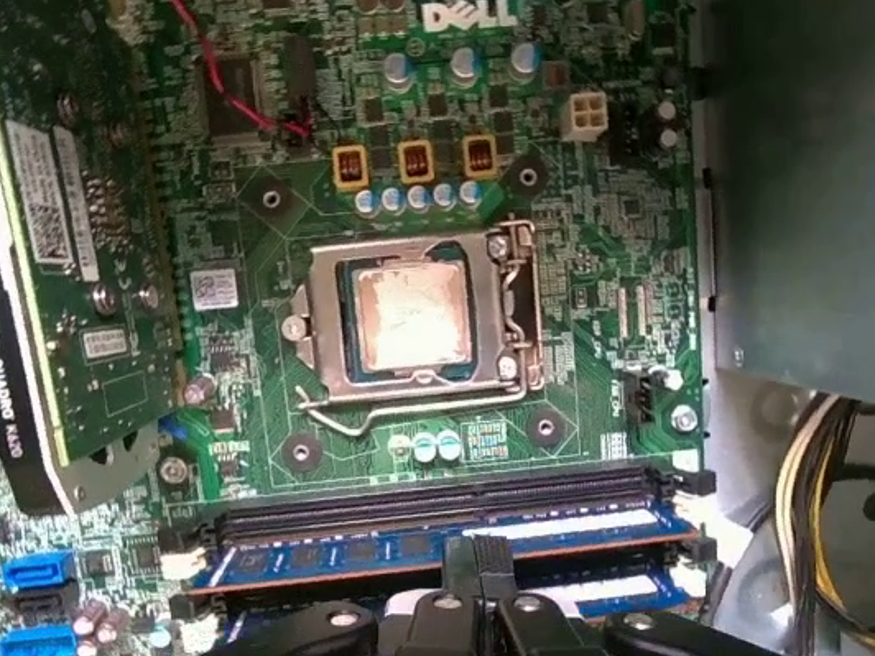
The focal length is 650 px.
From the image, the width of the square silver processor at (412, 303) is estimated at 3.2 centimetres.
The estimated depth of the square silver processor at (412, 303) from the camera is 18.9 centimetres.
